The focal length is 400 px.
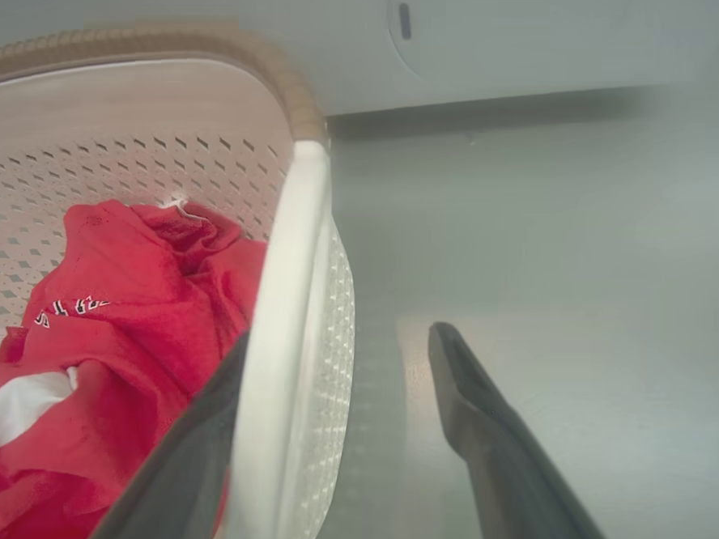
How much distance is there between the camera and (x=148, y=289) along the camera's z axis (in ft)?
0.619

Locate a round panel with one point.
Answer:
(512, 26)

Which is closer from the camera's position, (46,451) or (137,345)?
(46,451)

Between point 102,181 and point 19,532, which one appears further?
point 102,181

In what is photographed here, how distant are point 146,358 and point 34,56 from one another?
131 mm

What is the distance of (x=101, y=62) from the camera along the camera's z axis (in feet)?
0.489

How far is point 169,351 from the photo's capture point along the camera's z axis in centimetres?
18.5

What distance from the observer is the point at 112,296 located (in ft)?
0.618

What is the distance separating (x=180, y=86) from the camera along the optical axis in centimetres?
15.5

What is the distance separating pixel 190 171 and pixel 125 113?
3.6 centimetres

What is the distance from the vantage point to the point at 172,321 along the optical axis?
0.605 feet

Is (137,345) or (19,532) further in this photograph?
(137,345)

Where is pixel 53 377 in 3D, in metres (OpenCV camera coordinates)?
(-0.125, 0.044, 0.151)

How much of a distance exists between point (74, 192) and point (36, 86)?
0.209 feet

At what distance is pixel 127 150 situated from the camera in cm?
18.5

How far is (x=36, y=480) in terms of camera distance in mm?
131

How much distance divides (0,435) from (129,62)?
0.148m

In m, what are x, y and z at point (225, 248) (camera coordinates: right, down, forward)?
(-0.074, -0.011, 0.216)
